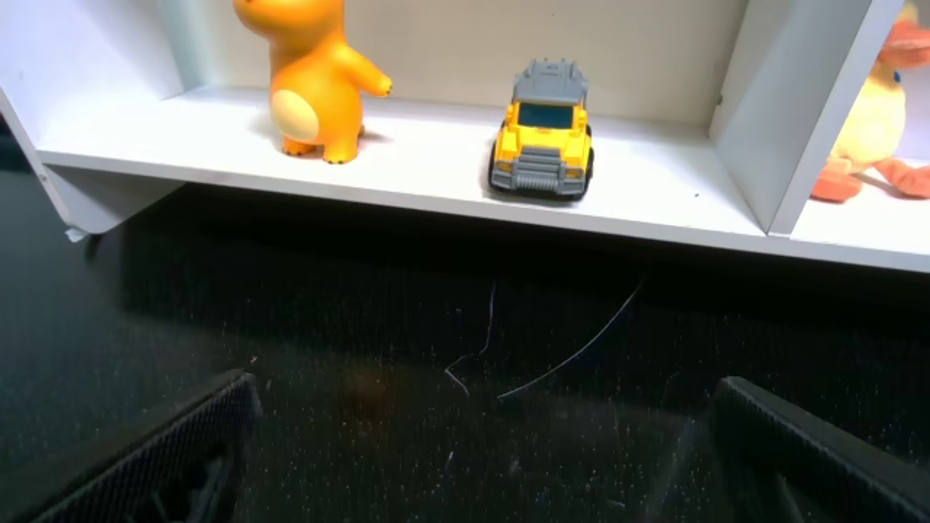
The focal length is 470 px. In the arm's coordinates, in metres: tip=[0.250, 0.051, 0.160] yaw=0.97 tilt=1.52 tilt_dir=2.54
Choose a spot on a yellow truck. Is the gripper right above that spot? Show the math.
Yellow truck: pixel (545, 131)
Going straight down, the gripper lands: below the picture
Error right in the picture ≈ 0.039 m
Error up in the picture ≈ 0.207 m
Picture right, in the arm's axes = (cos(yaw), sin(yaw)) = (cos(0.97), sin(0.97)) = (0.565, 0.825)
Picture up, in the arm's axes = (-sin(yaw), cos(yaw)) = (-0.825, 0.565)
Move = error right × picture right + error up × picture up = 0.039 × (0.565, 0.825) + 0.207 × (-0.825, 0.565) = (-0.149, 0.149) m
Target = tip + move = (0.250, 0.051) + (-0.149, 0.149) = (0.101, 0.200) m
Distance to move = √((-0.149)² + 0.149²) = 0.211 m
Lined up (within 0.02 m)? 0.211 ≥ 0.02, so no
